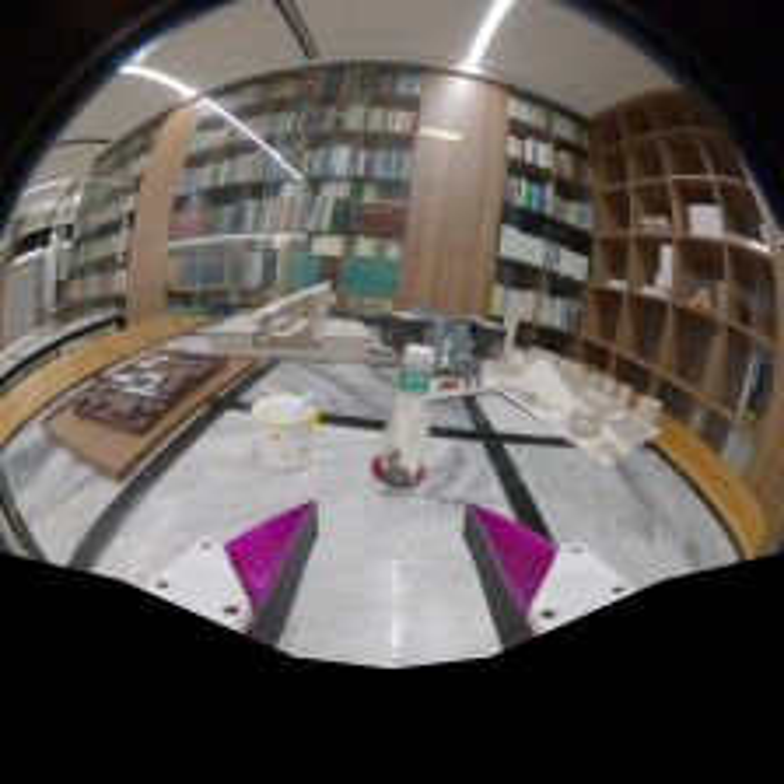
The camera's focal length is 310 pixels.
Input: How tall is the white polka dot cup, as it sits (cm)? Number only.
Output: 9.1
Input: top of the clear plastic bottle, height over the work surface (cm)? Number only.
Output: 20.4
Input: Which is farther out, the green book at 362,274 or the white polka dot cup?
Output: green book
